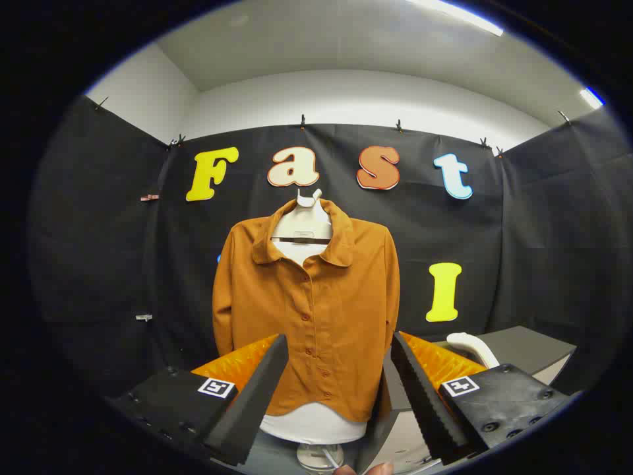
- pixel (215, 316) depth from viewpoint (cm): 45.1
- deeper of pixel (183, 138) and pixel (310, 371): pixel (183, 138)
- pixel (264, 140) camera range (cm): 98.9
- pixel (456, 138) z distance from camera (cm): 91.9
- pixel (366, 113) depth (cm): 99.6
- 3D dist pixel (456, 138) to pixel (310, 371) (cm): 139.2
